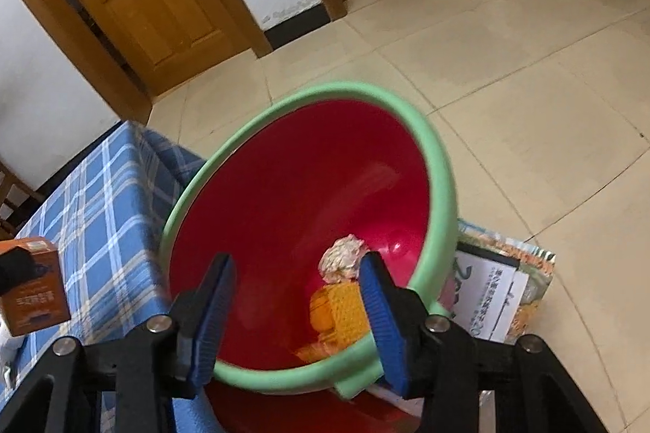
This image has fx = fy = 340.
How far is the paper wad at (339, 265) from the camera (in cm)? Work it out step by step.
Actual span ≈ 7.3 cm
Opposite edges: (331, 284), (353, 234)
Apparent span = sqrt((353 - 331)^2 + (284 - 234)^2) = 55 px
Depth = focal length * actual span / apparent span = 340 * 7.3 / 55 = 45.1 cm
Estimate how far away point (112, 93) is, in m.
1.71
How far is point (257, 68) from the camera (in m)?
1.68
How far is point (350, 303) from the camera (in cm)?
39.6
